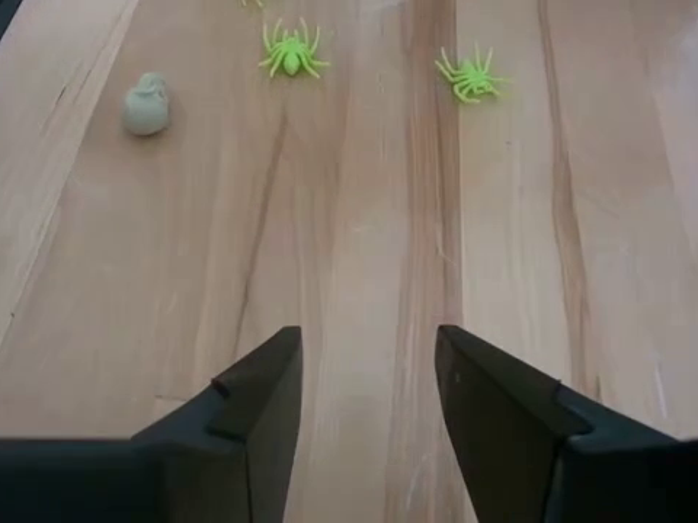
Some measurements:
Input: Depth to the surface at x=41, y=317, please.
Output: around 0.139 meters
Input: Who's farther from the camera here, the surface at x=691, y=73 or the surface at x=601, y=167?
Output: the surface at x=691, y=73
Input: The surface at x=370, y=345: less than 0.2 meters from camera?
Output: yes
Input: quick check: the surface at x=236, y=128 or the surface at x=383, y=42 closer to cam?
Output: the surface at x=236, y=128
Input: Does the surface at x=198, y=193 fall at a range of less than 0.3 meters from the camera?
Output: yes
